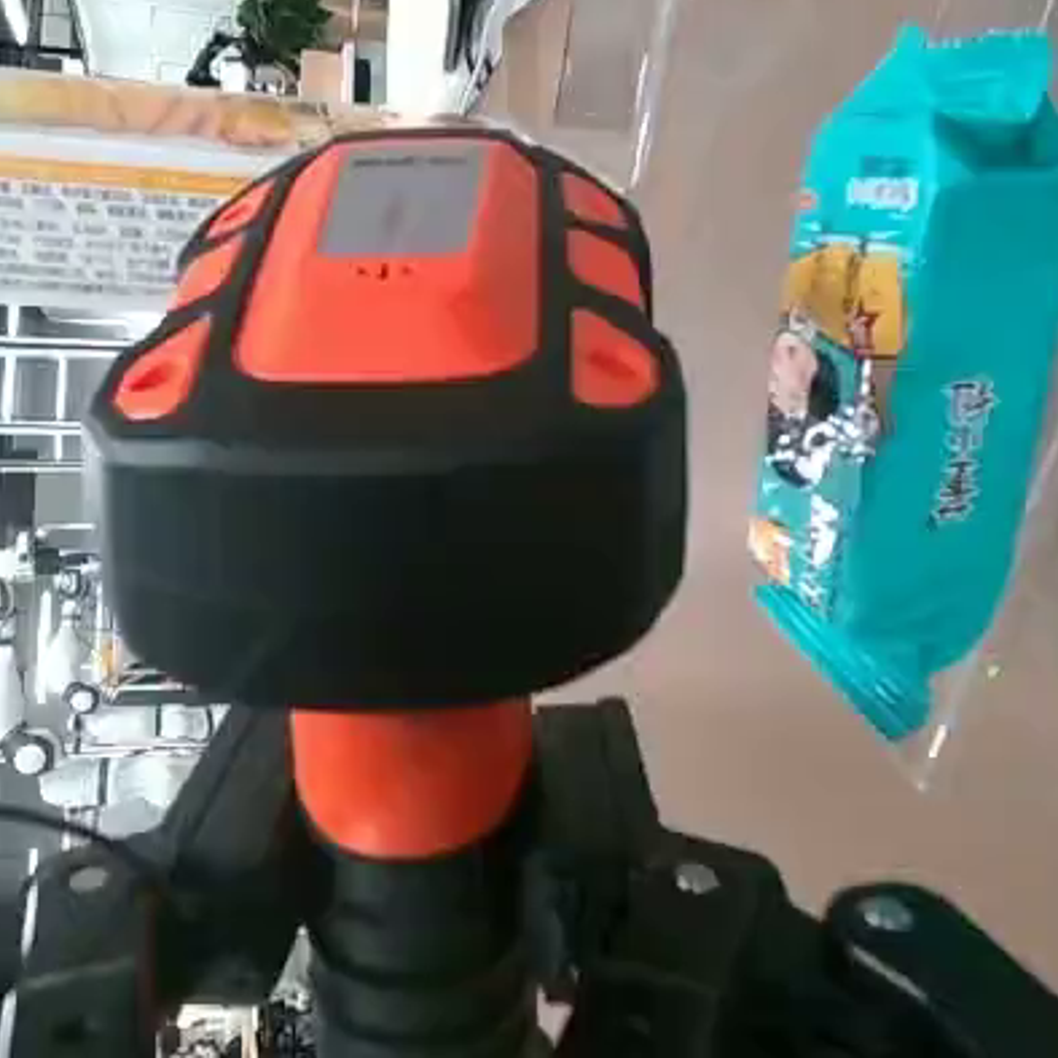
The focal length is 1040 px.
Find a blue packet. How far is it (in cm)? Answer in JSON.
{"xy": [946, 178], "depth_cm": 16.6}
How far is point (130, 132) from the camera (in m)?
0.22
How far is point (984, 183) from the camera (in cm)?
16.6
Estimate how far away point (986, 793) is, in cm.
32.9
